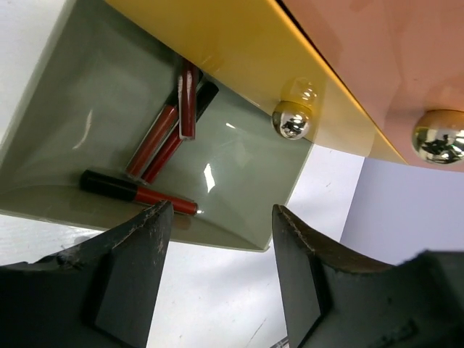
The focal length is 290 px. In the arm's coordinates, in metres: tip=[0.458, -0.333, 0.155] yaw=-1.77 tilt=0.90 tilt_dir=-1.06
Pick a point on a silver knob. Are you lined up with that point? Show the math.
Silver knob: at (438, 132)
Going straight down, the gripper lands at: (131, 164)
Offset right in the image ≈ 0.038 m
Offset up in the image ≈ 0.046 m
Image right, in the arm's axes = (cos(yaw), sin(yaw)) = (cos(-1.77), sin(-1.77)) = (-0.198, -0.980)
Image up, in the arm's axes = (-sin(yaw), cos(yaw)) = (0.980, -0.198)
Move = offset right × image right + offset up × image up = 0.038 × (-0.198, -0.980) + 0.046 × (0.980, -0.198) = (0.038, -0.046) m
Goal = tip + move = (0.458, -0.333) + (0.038, -0.046) = (0.496, -0.379) m
Length of the move = √(0.038² + (-0.046)²) = 0.060 m
Lined up (within 0.02 m)? 0.060 ≥ 0.02, so no
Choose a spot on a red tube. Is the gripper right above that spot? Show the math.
Red tube: at (146, 196)
Going straight down, the gripper lands at: (131, 164)
Offset right in the image ≈ 0.003 m
Offset up in the image ≈ -0.024 m
Image right, in the arm's axes = (cos(yaw), sin(yaw)) = (cos(-1.77), sin(-1.77)) = (-0.198, -0.980)
Image up, in the arm's axes = (-sin(yaw), cos(yaw)) = (0.980, -0.198)
Move = offset right × image right + offset up × image up = 0.003 × (-0.198, -0.980) + (-0.024) × (0.980, -0.198) = (-0.024, 0.002) m
Goal = tip + move = (0.458, -0.333) + (-0.024, 0.002) = (0.434, -0.331) m
Length of the move = √((-0.024)² + 0.002²) = 0.024 m
Lined up (within 0.02 m)? 0.024 ≥ 0.02, so no
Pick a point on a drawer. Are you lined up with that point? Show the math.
Drawer: at (102, 81)
Going straight down, the gripper lands at: (131, 164)
Offset right in the image ≈ -0.015 m
Offset up in the image ≈ 0.061 m
Image right, in the arm's axes = (cos(yaw), sin(yaw)) = (cos(-1.77), sin(-1.77)) = (-0.198, -0.980)
Image up, in the arm's axes = (-sin(yaw), cos(yaw)) = (0.980, -0.198)
Move = offset right × image right + offset up × image up = -0.015 × (-0.198, -0.980) + 0.061 × (0.980, -0.198) = (0.063, 0.003) m
Goal = tip + move = (0.458, -0.333) + (0.063, 0.003) = (0.521, -0.330) m
Length of the move = √(0.063² + 0.003²) = 0.063 m
Lined up (within 0.02 m)? 0.063 ≥ 0.02, so no
